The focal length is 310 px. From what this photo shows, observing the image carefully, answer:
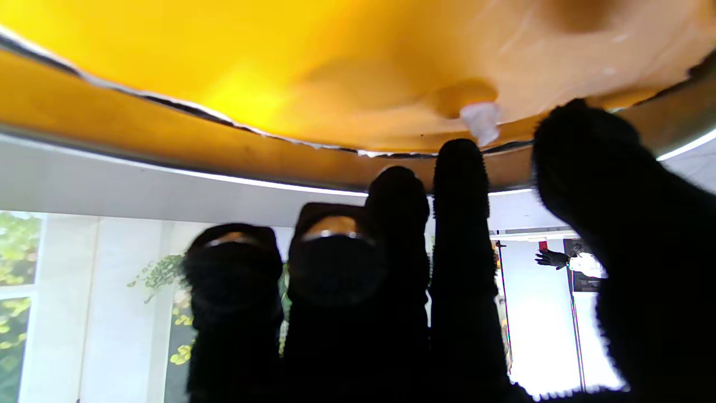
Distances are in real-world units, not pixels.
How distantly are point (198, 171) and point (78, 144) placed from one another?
2.8 cm

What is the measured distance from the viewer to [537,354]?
3.212m

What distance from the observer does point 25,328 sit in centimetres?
29.7

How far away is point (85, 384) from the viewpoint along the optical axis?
33.2 cm

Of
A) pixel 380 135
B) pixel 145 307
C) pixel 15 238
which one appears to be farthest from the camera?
pixel 145 307

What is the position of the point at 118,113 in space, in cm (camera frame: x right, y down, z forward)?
(-6.4, -2.2, 7.8)

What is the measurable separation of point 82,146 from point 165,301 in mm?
411

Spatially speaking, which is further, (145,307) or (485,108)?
(145,307)

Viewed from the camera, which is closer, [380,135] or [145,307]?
[380,135]

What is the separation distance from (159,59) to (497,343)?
11.4 cm

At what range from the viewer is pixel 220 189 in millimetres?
222

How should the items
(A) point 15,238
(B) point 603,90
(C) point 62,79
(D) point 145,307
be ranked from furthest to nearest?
(D) point 145,307 → (A) point 15,238 → (B) point 603,90 → (C) point 62,79

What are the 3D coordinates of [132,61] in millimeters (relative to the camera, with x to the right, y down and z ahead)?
(-55, -32, 71)

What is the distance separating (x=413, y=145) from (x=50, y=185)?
0.770 ft

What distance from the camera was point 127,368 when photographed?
36.5cm

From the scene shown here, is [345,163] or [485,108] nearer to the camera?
[485,108]

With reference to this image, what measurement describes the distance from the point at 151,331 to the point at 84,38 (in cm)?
43.8

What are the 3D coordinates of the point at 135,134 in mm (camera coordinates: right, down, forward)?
(-61, -17, 81)

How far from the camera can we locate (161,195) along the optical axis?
0.783 ft

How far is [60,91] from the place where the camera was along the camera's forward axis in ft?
0.226

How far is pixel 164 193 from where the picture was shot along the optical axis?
9.20 inches

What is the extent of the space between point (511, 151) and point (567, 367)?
4.066 metres

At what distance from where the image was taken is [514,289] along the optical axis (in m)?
3.244
